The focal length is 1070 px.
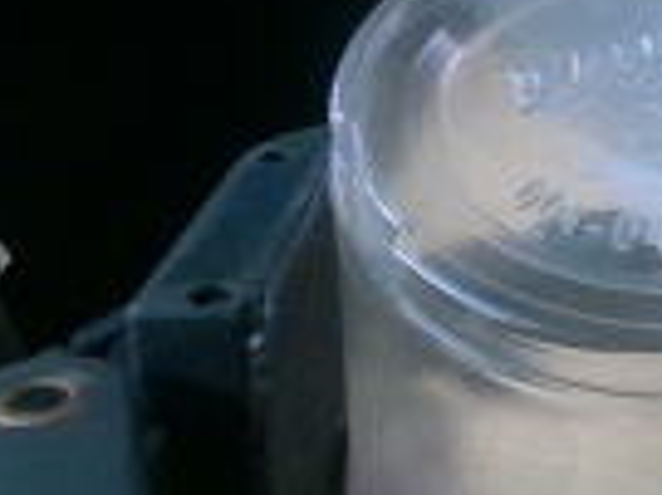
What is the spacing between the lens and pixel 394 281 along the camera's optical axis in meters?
0.082

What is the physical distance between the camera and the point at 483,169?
8.5cm

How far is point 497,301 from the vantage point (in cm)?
7.7

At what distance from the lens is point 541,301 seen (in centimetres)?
7.6

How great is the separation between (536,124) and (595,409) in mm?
24

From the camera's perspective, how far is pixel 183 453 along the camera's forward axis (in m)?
0.080

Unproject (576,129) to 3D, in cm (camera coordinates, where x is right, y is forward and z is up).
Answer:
(2.0, 8.6, 1.0)

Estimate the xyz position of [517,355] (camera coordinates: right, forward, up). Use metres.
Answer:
(0.014, 0.077, -0.008)

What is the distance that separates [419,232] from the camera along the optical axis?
0.081 metres

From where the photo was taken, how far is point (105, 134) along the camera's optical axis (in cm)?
102.0

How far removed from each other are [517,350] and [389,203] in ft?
0.050

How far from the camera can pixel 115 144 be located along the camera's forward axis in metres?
1.023

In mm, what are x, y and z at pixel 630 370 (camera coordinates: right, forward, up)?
(21, 75, -9)

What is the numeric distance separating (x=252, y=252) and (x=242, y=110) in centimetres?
97.7

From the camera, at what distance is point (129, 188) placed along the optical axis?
103.6 centimetres
